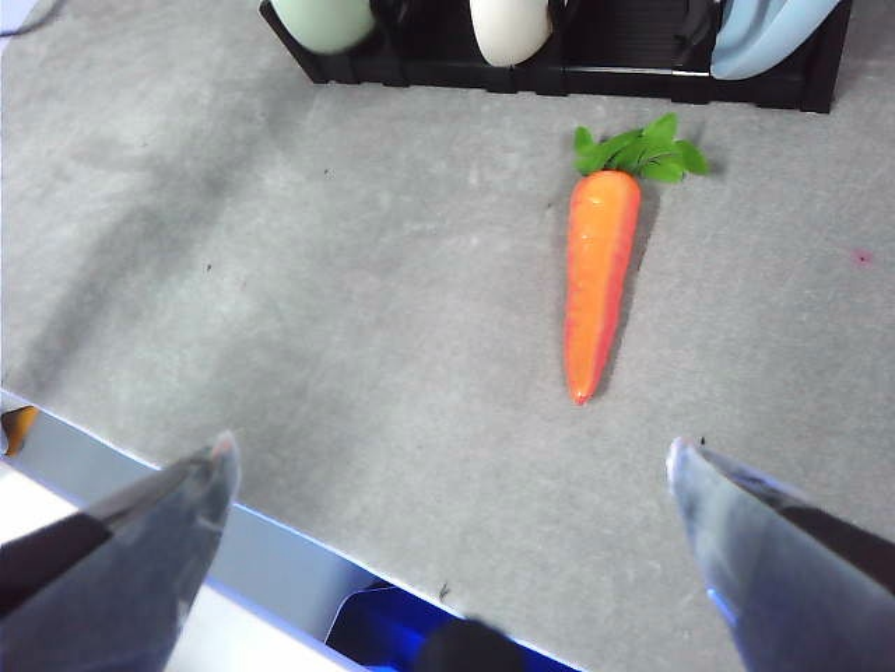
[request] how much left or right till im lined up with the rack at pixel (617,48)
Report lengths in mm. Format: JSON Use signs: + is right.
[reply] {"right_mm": 112}
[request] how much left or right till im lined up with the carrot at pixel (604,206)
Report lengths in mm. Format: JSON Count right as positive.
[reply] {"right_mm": 86}
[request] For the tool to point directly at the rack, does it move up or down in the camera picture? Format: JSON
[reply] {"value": "up"}
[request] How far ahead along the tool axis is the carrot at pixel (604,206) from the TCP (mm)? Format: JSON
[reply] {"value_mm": 255}
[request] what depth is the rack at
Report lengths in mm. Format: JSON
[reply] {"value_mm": 442}
